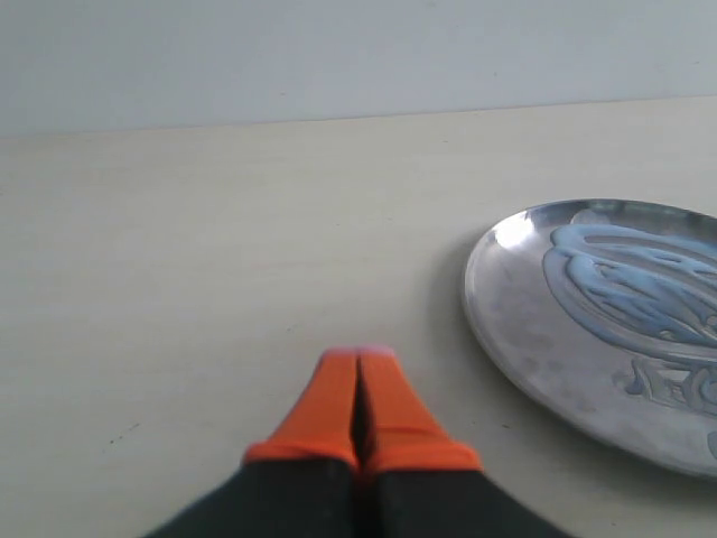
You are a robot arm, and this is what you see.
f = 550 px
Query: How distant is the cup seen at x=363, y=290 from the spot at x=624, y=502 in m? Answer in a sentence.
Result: I can't tell, because I don't see any cup.
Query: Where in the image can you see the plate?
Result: x=538, y=348
